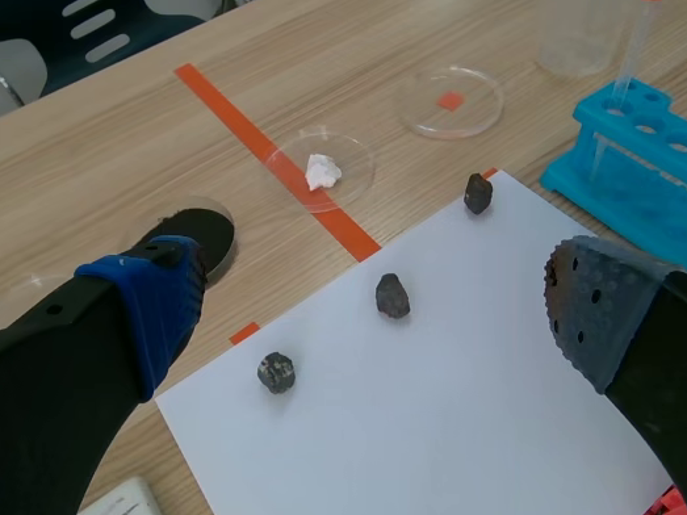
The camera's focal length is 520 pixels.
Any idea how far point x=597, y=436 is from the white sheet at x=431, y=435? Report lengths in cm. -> Straight line: 8.7 cm.
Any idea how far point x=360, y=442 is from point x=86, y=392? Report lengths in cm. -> Straight line: 22.3 cm.
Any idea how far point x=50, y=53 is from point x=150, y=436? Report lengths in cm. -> Straight line: 104.6 cm.
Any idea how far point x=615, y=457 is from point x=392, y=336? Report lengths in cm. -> Straight line: 13.5 cm.
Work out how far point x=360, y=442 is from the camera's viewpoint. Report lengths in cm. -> I'd say 28.5 cm.
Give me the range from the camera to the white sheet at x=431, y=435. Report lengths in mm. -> It's roughly 283 mm from the lens.
